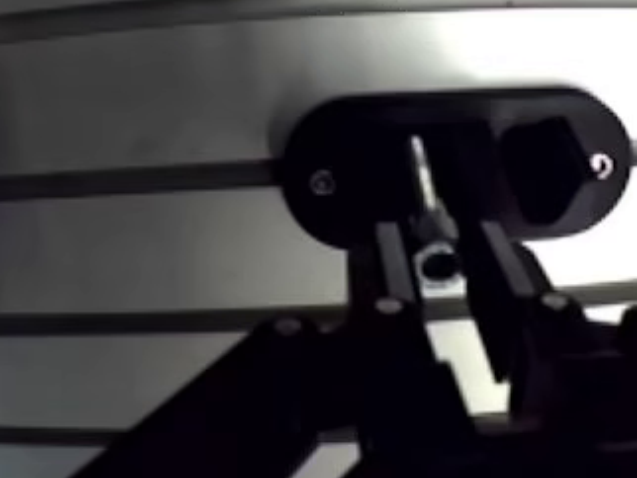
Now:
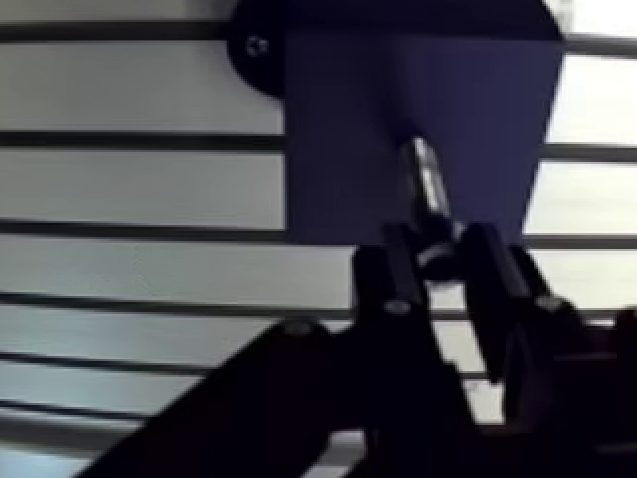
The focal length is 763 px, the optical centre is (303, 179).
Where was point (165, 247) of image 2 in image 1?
out of view
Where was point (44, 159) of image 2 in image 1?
out of view
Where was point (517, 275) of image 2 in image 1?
on the gripper
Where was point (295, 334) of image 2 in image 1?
on the gripper
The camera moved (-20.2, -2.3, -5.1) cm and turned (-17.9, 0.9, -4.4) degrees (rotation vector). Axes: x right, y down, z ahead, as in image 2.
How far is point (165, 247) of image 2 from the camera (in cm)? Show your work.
In image 1: out of view, so can't triangulate
Depth ~ 33.8 cm
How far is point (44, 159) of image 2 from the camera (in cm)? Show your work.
In image 1: out of view, so can't triangulate
Depth ~ 30.8 cm
